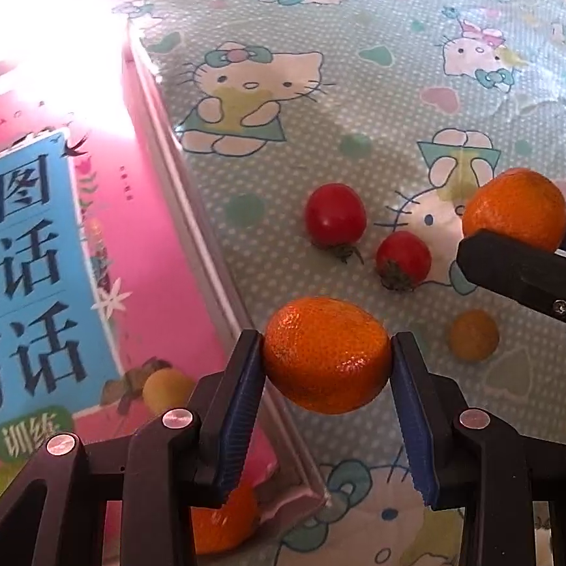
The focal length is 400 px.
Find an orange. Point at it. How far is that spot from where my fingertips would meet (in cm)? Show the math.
Where the fingertips would meet: pixel (330, 343), depth ≈ 13.1 cm
Orange: pixel (326, 352), depth ≈ 10.5 cm
Ahead = object depth - fingertip depth = 10.5 - 13.1 = -2.6 cm
Right of the fingertips ≈ -0.1 cm
Down from the fingertips ≈ -0.4 cm
Straight-line distance = √(ahead² + right² + down²) = √((-2.6)² + (-0.1)² + (-0.4)²) = 2.6 cm
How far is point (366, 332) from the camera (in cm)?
11.1
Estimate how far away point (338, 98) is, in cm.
26.4
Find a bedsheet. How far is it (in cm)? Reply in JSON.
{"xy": [384, 61], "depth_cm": 29.3}
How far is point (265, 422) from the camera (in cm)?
15.1
